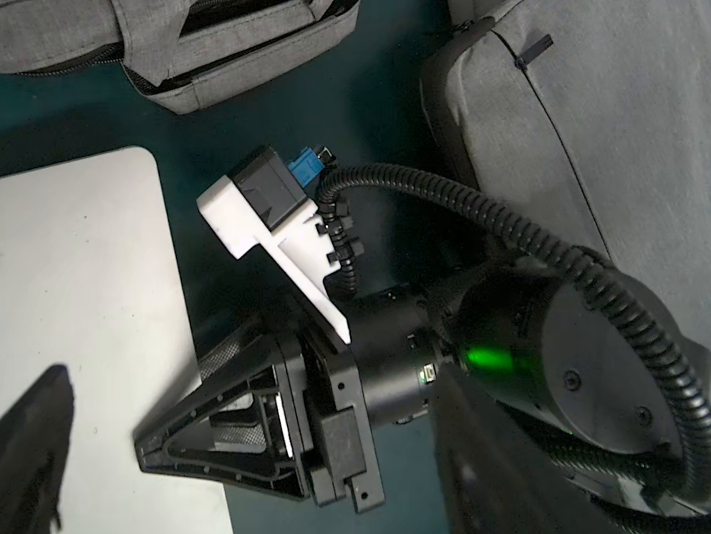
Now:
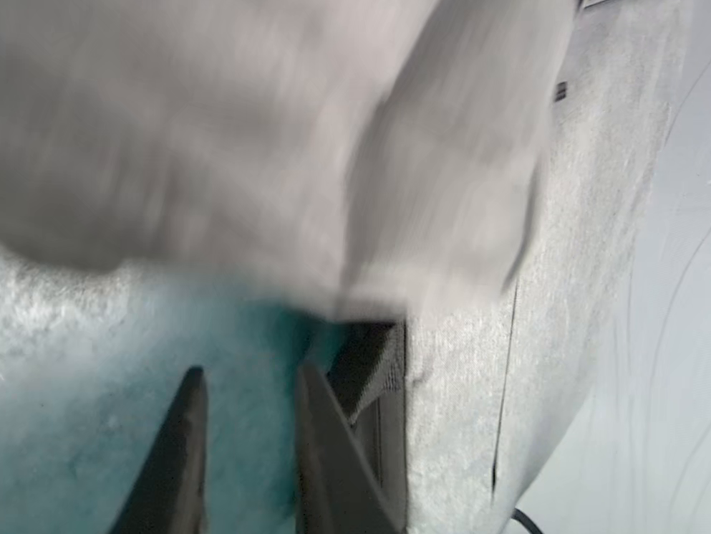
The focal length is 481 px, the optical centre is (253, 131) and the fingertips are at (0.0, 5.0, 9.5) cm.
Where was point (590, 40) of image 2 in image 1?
out of view
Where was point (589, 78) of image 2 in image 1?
[576, 21]
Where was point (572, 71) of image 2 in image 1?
[553, 23]
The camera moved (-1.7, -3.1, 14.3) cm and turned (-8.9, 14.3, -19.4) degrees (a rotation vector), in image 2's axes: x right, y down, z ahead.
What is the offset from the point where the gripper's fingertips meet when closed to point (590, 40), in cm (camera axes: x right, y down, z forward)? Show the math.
Same point in image 1: out of view, so can't triangulate
Depth ≈ 24.5 cm
Right of the camera ≈ 17.2 cm
Down from the camera ≈ -4.3 cm
From the fingertips = (right, down, depth) - fingertips = (17.2, -4.3, 24.5) - (0.0, 5.0, 9.5) = (17.2, -9.3, 15.0) cm
If I closed now, would that point be between the fingertips? no
